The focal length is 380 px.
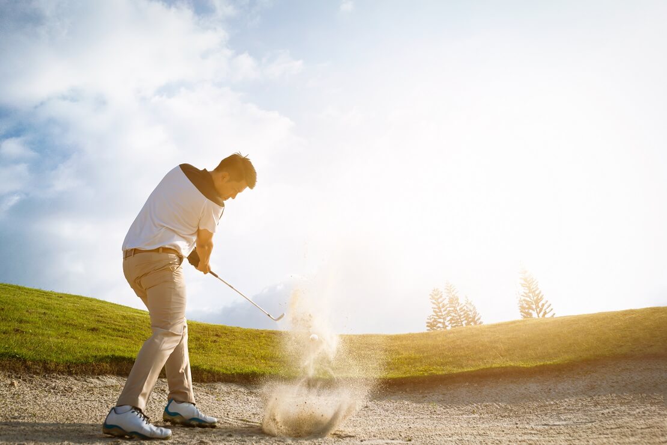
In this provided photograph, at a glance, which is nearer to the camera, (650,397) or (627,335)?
(650,397)

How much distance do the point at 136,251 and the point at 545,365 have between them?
12.4 metres

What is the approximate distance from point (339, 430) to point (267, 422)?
3.47 feet

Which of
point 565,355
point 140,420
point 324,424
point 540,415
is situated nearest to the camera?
point 140,420

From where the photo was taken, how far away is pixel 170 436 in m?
3.91

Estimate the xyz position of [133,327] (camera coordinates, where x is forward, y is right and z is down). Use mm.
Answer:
(15312, -8002, 4200)

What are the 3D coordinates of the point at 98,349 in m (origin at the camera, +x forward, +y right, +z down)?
(10.34, -6.36, 3.44)

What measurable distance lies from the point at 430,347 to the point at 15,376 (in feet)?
46.1

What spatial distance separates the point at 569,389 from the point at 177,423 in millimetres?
10103

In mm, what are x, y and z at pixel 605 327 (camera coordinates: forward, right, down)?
(14773, 10507, 4052)

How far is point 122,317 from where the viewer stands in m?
16.7

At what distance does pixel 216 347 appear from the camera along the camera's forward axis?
1480 centimetres

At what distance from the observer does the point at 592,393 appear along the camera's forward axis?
9.60 metres

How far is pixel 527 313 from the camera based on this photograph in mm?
54750

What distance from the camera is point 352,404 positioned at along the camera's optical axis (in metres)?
7.26

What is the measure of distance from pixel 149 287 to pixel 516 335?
1612 cm

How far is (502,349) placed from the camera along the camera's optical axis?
14.5 m

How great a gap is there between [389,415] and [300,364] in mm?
6242

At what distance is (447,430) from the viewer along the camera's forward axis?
18.9 ft

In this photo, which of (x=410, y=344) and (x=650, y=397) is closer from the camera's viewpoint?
(x=650, y=397)

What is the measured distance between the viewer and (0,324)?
1109 cm

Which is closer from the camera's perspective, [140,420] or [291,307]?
[140,420]

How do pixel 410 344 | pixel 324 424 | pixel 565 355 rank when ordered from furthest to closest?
1. pixel 410 344
2. pixel 565 355
3. pixel 324 424
